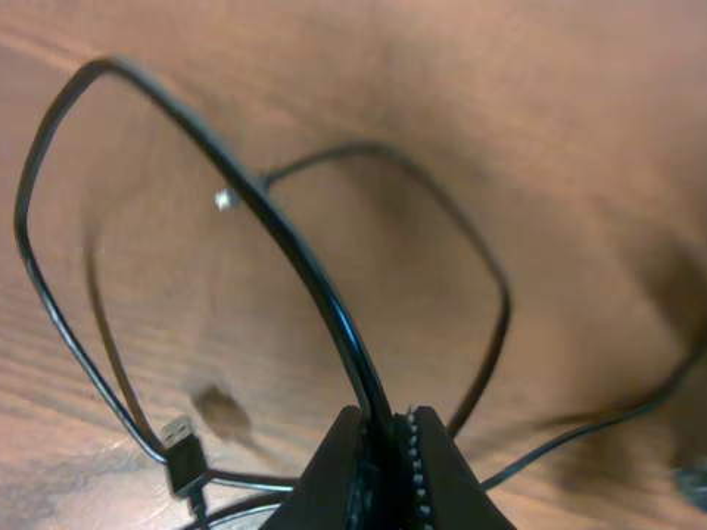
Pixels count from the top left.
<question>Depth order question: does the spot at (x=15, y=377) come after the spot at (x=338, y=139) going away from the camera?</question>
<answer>no</answer>
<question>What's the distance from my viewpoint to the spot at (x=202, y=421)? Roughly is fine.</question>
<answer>approx. 24 cm</answer>
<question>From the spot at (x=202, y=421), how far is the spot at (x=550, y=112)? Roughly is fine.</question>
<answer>approx. 27 cm</answer>
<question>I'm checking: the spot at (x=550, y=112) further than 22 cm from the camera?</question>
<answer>yes</answer>
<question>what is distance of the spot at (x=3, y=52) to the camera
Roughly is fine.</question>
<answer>approx. 27 cm</answer>
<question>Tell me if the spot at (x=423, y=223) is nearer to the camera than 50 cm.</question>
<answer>yes</answer>
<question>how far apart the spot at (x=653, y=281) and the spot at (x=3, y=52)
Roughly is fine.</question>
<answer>approx. 40 cm</answer>
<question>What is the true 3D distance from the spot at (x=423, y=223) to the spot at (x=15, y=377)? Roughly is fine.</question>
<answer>approx. 22 cm</answer>
